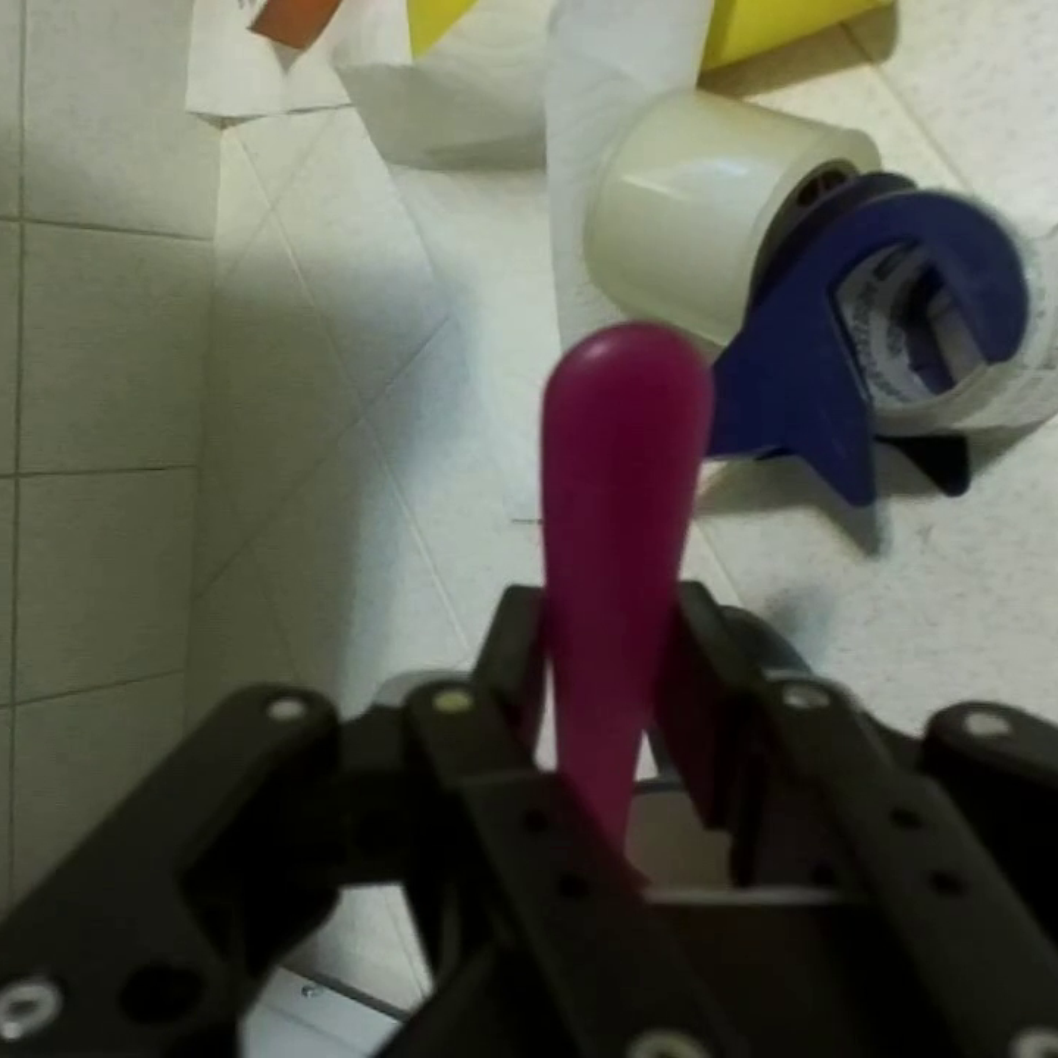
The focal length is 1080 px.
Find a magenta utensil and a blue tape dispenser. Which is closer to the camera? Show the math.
Magenta utensil: pixel (629, 443), depth ≈ 13.9 cm
Blue tape dispenser: pixel (803, 366), depth ≈ 23.7 cm
Comparison: 13.9 < 23.7
Answer: magenta utensil
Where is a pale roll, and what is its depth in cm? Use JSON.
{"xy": [678, 215], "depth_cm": 26.3}
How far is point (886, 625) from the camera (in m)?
0.285
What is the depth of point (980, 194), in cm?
26.0
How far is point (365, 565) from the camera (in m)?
0.445
